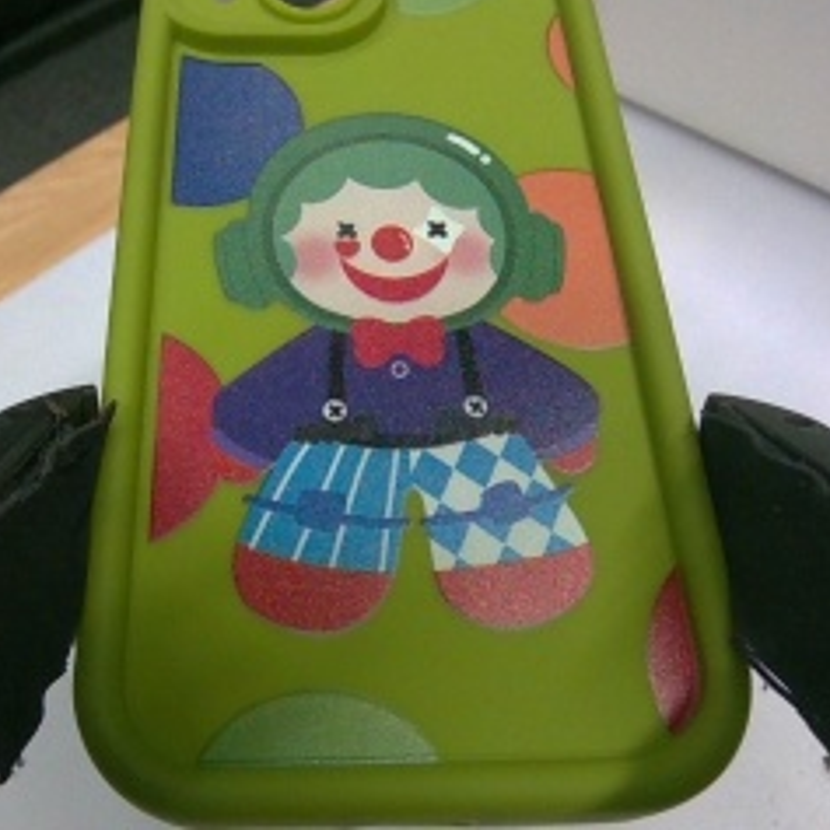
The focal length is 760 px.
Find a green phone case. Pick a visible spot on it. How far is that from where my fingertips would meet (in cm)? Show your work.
Where the fingertips would meet: pixel (390, 461), depth ≈ 11.4 cm
Green phone case: pixel (404, 632), depth ≈ 8.1 cm
Ahead = object depth - fingertip depth = 8.1 - 11.4 = -3.3 cm
Right of the fingertips ≈ -0.1 cm
Down from the fingertips ≈ 1.6 cm
Distance = √(ahead² + right² + down²) = √((-3.3)² + (-0.1)² + 1.6²) = 3.7 cm
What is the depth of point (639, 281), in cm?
9.5
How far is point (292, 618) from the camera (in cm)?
8.1
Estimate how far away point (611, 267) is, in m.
0.097
